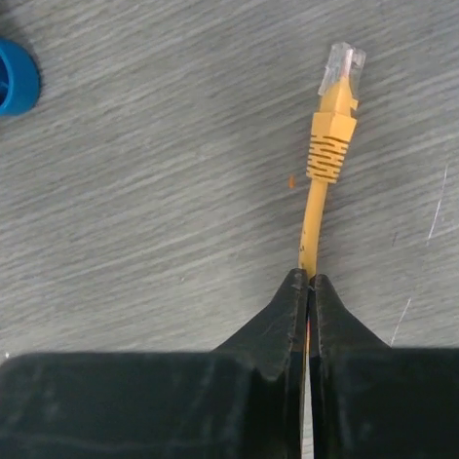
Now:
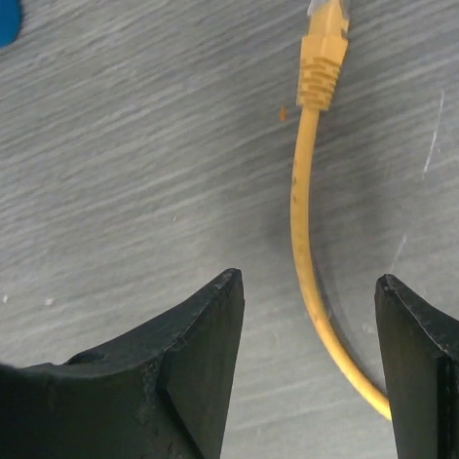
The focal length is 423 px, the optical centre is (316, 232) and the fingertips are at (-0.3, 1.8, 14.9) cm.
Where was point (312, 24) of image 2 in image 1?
[322, 103]
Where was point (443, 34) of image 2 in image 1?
[447, 112]
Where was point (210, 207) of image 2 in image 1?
[218, 268]
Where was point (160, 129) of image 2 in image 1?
[172, 193]
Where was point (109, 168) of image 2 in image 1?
[120, 229]
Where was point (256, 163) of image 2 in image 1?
[265, 228]
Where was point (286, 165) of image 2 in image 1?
[294, 230]
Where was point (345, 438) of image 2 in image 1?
out of view
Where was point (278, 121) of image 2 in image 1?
[287, 188]
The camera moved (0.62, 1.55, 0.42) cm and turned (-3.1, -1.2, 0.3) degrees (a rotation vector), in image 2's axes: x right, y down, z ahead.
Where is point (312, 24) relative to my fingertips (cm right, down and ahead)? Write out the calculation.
In image 1: (322, 103)
Lens distortion: small
Corrected for the turn = (322, 103) rotated by (3.1, 1.2, -0.3) degrees = (330, 77)
Shift in y = 77 - 24 = 53 px
Pixels from centre = 77 - 232 = -155 px
Depth = (focal length * move down - pixels from centre * move ahead) / shift = (423 * 1.55 - (-155) * 0.42) / 53 = (655.65 - (-65.1)) / 53 = 720.75 / 53 = 13.6 cm
Right of the camera = (x - centre x) * depth / focal length = (312 - 316) * 13.6 / 423 = -0.1 cm
Down from the camera = (y - centre y) * depth / focal length = (24 - 232) * 13.6 / 423 = -6.7 cm
From the fingertips = (right, down, depth) - fingertips = (-0.1, -6.7, 13.6) - (-0.3, 1.8, 14.9) = (0.2, -8.5, -1.3) cm
Would the fingertips close on that exact spot? no
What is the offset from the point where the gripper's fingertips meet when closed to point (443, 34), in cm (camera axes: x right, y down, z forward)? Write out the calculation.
In image 1: (447, 112)
Lens distortion: small
Corrected for the turn = (447, 112) rotated by (3.1, 1.2, -0.3) degrees = (458, 85)
Shift in y = 85 - 34 = 51 px
Pixels from centre = 85 - 232 = -147 px
Depth = (focal length * move down - pixels from centre * move ahead) / shift = (423 * 1.55 - (-147) * 0.42) / 51 = (655.65 - (-61.74)) / 51 = 717.39 / 51 = 14.1 cm
Right of the camera = (x - centre x) * depth / focal length = (443 - 316) * 14.1 / 423 = 4.2 cm
Down from the camera = (y - centre y) * depth / focal length = (34 - 232) * 14.1 / 423 = -6.6 cm
From the fingertips = (right, down, depth) - fingertips = (4.2, -6.6, 14.1) - (-0.3, 1.8, 14.9) = (4.5, -8.4, -0.8) cm
Would the fingertips close on that exact spot? no
